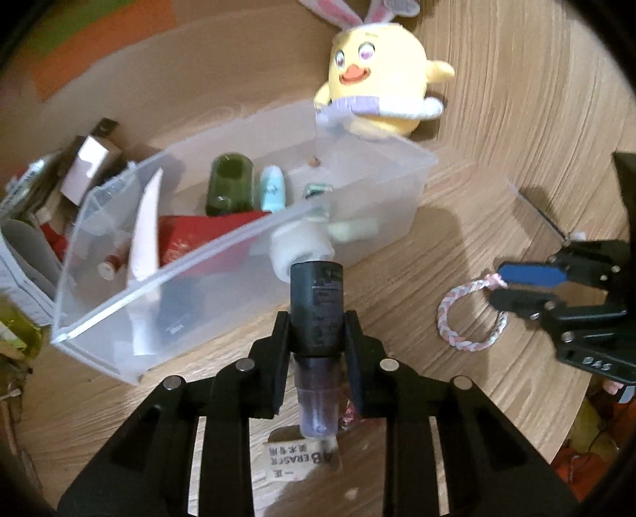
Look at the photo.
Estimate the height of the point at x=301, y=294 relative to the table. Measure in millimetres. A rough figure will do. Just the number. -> 49
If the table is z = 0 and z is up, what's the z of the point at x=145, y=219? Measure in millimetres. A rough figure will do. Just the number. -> 52
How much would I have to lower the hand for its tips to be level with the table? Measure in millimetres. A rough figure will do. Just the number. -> 22
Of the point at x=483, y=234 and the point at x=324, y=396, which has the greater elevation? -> point at x=324, y=396
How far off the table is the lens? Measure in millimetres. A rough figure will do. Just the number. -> 145
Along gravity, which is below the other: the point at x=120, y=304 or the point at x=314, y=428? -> point at x=314, y=428
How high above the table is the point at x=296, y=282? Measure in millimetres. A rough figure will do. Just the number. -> 51
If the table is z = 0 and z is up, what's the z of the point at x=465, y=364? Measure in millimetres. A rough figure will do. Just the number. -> 0
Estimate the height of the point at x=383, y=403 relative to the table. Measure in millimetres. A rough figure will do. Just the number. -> 64
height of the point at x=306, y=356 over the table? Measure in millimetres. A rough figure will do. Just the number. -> 37
